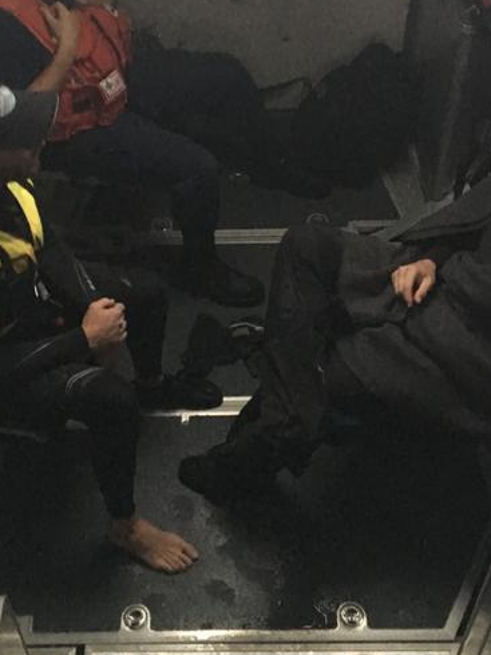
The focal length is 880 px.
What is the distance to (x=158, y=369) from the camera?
2387 millimetres

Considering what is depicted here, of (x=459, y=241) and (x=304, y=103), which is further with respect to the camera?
(x=304, y=103)

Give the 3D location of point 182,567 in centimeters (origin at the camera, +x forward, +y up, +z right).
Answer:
(213, -56, -15)

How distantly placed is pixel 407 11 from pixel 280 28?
0.46m

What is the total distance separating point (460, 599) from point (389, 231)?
3.71ft

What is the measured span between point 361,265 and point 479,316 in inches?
13.5

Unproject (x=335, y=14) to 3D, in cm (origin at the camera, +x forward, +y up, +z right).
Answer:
(310, 112, 32)

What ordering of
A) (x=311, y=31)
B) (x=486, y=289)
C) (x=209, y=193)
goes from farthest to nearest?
1. (x=311, y=31)
2. (x=209, y=193)
3. (x=486, y=289)

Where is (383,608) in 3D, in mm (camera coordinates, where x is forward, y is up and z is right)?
(2111, -644, 316)

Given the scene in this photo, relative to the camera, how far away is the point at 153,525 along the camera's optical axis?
7.20 ft

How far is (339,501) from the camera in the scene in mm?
2275

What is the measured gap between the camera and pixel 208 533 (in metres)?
2.22

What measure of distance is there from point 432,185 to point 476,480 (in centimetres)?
105

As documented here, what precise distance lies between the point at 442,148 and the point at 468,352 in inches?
42.8

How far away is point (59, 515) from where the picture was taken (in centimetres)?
224

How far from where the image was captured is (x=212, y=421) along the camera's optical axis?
243cm

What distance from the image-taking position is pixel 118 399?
189cm

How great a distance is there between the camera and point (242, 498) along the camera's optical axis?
2.26 metres

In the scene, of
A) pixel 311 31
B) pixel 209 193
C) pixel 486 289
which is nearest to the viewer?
pixel 486 289

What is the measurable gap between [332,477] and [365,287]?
20.4 inches

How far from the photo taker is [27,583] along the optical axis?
212 centimetres

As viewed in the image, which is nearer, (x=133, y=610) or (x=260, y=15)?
(x=133, y=610)
